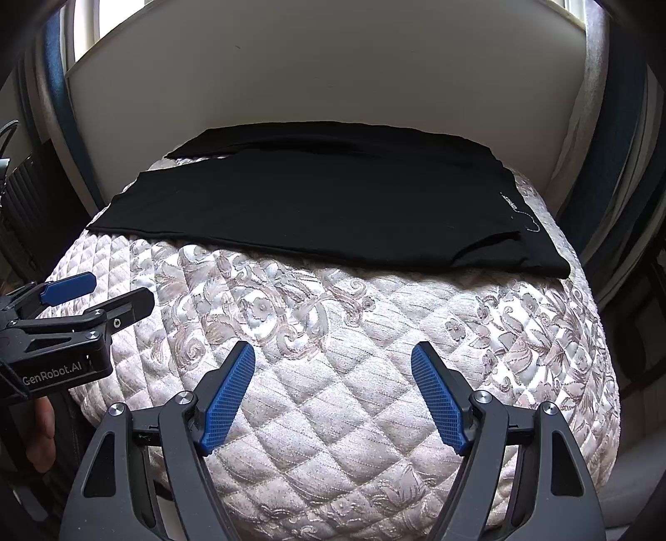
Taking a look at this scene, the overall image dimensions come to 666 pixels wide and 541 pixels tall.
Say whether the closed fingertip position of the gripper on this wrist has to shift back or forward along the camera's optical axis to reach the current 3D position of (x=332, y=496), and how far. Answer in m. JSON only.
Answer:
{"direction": "back", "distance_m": 0.023}

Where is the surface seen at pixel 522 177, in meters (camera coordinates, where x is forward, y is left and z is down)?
(0.370, -0.376, -0.204)

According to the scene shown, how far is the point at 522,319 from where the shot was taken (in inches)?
6.93

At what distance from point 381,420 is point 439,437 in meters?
0.039

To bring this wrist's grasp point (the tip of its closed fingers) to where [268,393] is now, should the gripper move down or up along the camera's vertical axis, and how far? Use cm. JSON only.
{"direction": "down", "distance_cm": 3.3}

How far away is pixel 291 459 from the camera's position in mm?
120

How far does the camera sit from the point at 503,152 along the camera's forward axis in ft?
1.531

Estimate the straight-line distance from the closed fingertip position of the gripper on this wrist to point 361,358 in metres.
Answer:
0.040

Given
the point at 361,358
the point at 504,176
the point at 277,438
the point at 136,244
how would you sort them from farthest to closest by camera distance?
the point at 504,176 → the point at 136,244 → the point at 361,358 → the point at 277,438

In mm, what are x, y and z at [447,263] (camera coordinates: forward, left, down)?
(190, -93, -15)

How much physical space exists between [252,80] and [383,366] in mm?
661

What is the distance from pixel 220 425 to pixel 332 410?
84mm

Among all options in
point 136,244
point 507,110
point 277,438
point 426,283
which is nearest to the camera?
point 277,438

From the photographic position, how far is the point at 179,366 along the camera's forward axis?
153mm

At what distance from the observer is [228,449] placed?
121mm

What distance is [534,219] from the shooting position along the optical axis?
0.228 metres

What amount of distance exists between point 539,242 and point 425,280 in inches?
5.61

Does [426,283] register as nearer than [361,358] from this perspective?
No

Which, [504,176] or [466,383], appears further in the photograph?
[504,176]

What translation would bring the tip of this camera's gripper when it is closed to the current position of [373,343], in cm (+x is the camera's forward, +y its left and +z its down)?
(3.9, -2.7, 0.5)

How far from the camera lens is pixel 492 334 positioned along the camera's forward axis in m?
0.169

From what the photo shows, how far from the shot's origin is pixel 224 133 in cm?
42.2

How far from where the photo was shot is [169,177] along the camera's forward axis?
31.5 centimetres

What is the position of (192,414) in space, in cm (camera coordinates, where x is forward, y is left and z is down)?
(6.6, 4.4, 4.3)

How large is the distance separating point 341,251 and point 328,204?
2.46 inches

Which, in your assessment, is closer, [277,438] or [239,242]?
[277,438]

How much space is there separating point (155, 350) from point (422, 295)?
0.212 meters
